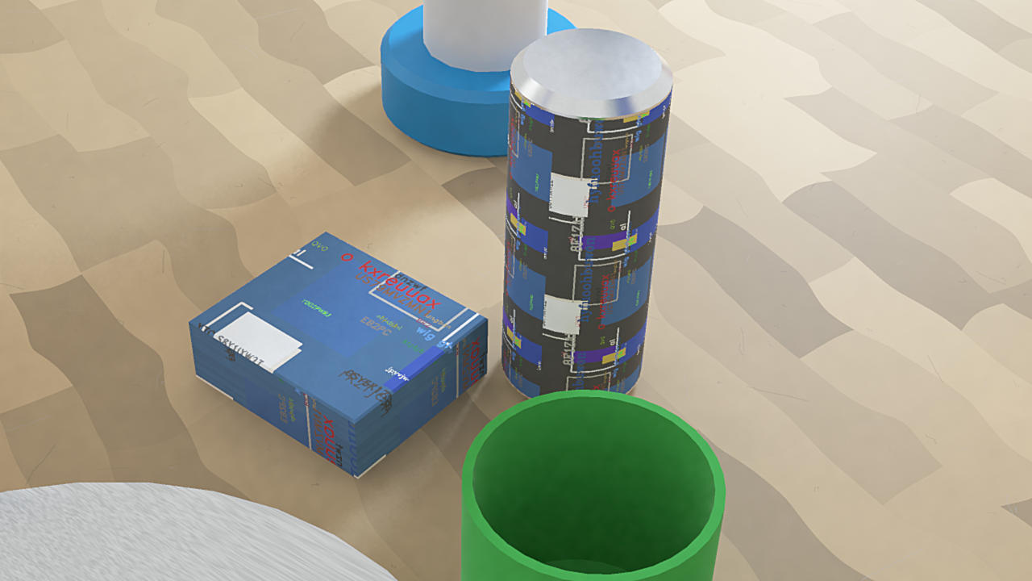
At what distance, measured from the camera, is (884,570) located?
19.67 inches

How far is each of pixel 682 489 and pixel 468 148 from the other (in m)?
0.264

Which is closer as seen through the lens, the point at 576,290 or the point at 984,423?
the point at 576,290

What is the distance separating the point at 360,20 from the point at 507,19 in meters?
0.142

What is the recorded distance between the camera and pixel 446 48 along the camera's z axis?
2.199ft

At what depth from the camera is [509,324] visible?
1.781 ft

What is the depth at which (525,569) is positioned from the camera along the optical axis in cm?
39.8

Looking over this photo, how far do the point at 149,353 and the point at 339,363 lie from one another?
0.291 ft

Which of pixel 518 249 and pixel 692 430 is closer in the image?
pixel 692 430

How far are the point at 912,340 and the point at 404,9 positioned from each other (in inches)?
13.12

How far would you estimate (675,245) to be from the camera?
634 millimetres

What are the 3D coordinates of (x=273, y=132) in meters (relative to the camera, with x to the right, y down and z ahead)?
(-0.111, -0.072, 0.691)

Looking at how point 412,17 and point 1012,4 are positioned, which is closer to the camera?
point 412,17

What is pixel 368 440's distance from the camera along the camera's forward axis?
20.40 inches

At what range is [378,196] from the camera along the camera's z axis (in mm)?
655

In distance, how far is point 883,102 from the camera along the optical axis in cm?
72.7

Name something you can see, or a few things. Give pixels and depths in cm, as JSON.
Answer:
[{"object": "box", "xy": [340, 351], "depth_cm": 53.3}]

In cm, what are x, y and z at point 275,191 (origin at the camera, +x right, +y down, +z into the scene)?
(-10.5, -4.3, 65.6)
